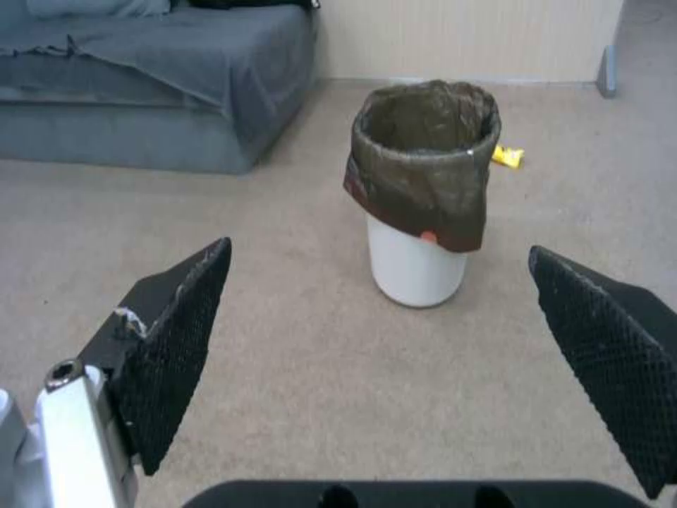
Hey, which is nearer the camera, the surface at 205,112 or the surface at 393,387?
the surface at 393,387
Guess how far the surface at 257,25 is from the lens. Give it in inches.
43 in
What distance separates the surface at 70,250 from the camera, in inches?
36 in
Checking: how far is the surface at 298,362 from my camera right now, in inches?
24 in
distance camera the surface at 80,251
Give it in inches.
35 in
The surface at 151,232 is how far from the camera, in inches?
37 in
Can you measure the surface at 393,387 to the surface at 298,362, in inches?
7 in
